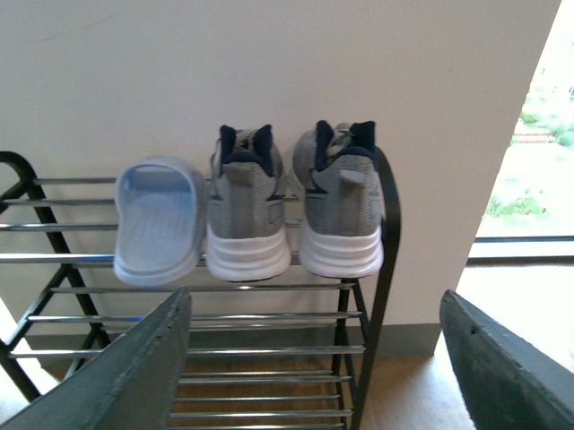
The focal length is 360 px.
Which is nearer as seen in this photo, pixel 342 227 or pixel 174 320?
pixel 174 320

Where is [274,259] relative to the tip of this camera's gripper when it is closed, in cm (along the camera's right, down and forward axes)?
(-1.9, 1.4, 22.9)

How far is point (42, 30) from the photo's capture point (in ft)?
1.435

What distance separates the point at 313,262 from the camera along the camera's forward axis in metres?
0.329

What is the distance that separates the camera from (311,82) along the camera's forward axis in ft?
1.594

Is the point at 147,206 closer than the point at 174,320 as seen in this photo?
No

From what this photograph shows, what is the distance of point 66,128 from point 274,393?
2.174 feet

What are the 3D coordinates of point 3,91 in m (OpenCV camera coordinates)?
(-0.380, -0.171, 0.473)

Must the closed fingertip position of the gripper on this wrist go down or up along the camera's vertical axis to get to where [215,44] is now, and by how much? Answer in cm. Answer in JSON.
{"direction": "up", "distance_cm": 24.7}

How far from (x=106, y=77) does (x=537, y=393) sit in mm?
544

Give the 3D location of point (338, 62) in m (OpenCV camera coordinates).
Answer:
(0.068, -0.210, 0.474)

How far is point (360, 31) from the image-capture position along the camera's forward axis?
0.456m

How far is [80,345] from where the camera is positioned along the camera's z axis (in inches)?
30.21

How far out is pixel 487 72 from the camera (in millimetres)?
487

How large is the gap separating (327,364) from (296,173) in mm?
628

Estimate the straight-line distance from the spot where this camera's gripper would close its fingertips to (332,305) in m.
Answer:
0.647

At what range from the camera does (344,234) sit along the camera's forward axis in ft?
1.005

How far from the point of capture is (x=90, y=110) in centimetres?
49.2

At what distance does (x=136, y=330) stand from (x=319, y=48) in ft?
1.524

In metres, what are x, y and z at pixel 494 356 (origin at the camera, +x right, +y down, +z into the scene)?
(0.044, 0.029, 0.075)

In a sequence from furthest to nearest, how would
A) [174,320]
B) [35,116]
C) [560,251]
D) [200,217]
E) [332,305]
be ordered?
[560,251], [332,305], [35,116], [200,217], [174,320]

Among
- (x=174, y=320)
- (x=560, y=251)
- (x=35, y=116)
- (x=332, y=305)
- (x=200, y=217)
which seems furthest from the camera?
(x=560, y=251)

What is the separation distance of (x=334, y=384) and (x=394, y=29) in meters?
0.719

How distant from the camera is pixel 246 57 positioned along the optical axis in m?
0.466

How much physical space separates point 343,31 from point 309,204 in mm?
267

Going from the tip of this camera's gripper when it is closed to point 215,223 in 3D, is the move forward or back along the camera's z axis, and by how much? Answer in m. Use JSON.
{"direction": "forward", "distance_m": 0.226}

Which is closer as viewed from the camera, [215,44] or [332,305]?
[215,44]
